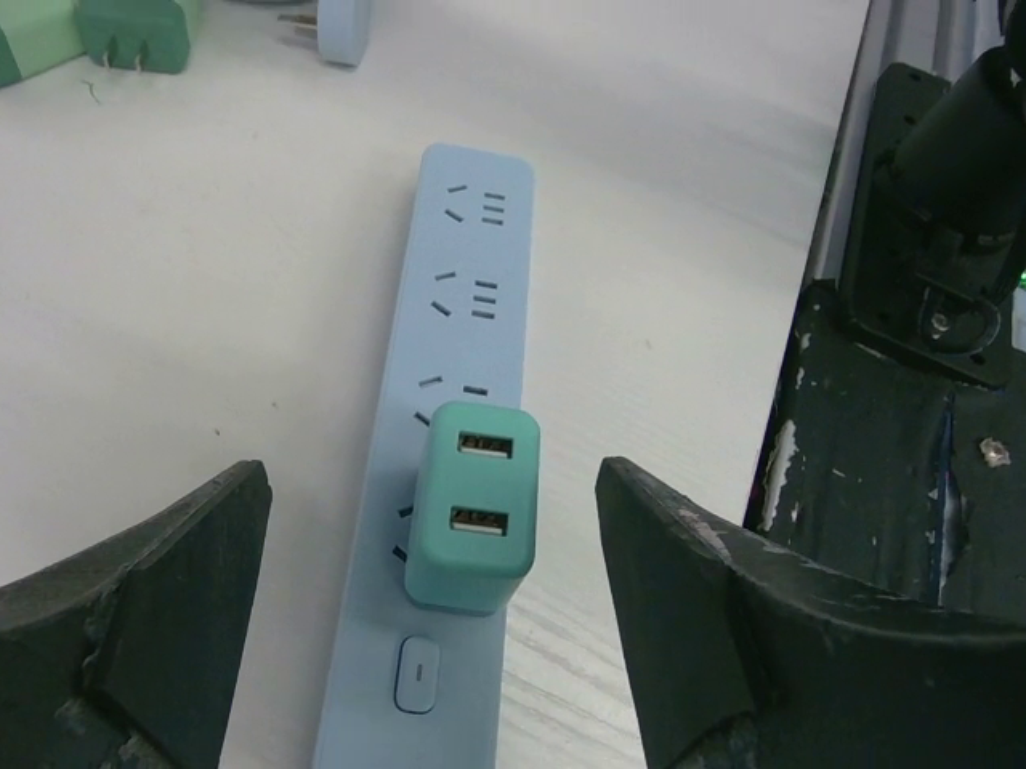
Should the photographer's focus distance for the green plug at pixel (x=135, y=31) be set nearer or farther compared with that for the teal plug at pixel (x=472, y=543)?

Farther

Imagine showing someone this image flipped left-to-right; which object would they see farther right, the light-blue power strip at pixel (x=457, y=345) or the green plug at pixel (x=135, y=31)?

The green plug

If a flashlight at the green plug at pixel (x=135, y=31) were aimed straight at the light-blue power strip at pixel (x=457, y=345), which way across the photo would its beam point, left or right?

Right

